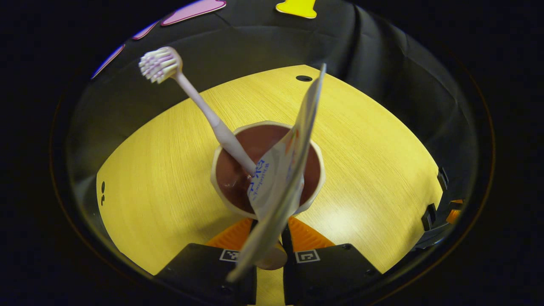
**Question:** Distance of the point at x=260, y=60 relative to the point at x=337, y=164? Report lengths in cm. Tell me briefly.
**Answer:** approx 40.9 cm

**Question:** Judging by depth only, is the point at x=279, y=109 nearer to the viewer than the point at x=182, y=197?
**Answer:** nope

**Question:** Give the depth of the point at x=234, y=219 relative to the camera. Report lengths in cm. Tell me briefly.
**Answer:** Around 16.9 cm.

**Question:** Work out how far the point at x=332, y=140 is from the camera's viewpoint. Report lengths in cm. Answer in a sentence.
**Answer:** It's 23.5 cm away.

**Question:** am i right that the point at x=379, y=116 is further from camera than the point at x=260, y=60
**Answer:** nope

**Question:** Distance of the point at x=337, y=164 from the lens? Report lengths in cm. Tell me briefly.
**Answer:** Close to 20.9 cm.

